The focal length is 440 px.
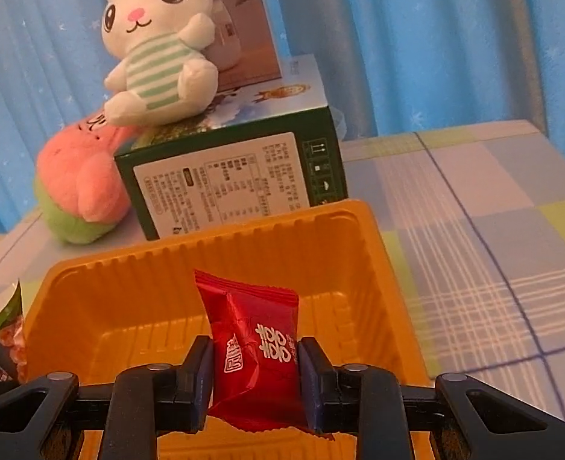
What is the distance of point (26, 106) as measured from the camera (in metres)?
0.936

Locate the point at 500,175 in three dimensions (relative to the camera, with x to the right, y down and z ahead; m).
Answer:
(0.242, -0.061, 0.458)

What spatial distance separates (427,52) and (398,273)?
442 mm

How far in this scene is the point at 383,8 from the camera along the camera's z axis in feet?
2.035

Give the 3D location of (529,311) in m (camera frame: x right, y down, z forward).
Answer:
(0.184, 0.059, 0.296)

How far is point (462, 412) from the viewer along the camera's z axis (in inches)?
2.94

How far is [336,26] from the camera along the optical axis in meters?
0.566

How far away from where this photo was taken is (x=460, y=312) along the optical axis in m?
0.314

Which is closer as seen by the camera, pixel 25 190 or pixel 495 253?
pixel 495 253

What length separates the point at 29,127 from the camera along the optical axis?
97.2 cm

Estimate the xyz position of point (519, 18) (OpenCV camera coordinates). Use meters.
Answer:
(0.311, -0.273, 0.481)

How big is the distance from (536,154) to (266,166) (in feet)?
1.092

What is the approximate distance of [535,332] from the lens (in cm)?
27.8

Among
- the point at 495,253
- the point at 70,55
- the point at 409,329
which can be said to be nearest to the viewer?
the point at 409,329

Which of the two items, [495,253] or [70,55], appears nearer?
[495,253]

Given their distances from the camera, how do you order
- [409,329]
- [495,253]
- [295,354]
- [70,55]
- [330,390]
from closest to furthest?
[330,390], [295,354], [409,329], [495,253], [70,55]

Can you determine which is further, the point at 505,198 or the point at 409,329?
the point at 505,198

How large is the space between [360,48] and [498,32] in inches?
7.98

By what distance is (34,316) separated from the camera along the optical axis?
0.308 m

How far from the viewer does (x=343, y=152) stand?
594 millimetres

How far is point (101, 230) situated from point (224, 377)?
1.421ft

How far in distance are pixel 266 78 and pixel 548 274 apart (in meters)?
0.354

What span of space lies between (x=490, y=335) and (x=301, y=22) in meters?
0.472
